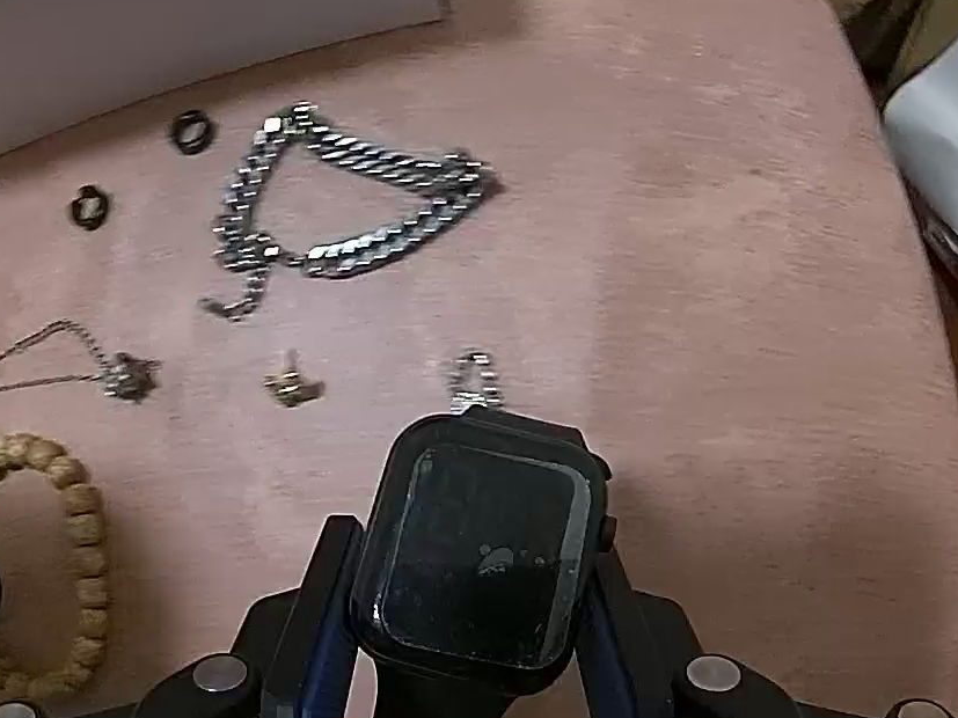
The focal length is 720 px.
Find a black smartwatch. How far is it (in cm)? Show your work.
Position in the image: (484, 532)
Edges: (358, 562), (576, 629)
Size in pixels = sqrt((576 - 358)**2 + (629 - 562)**2) = 228 px
Actual size ~ 3.1 cm
Depth = focal length * actual size / size in pixels = 720 * 3.1 / 228 = 9.8 cm
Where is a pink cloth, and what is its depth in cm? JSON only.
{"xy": [690, 271], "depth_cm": 17.1}
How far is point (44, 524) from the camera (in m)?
0.181
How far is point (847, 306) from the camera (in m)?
0.165
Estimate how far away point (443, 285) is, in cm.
17.8
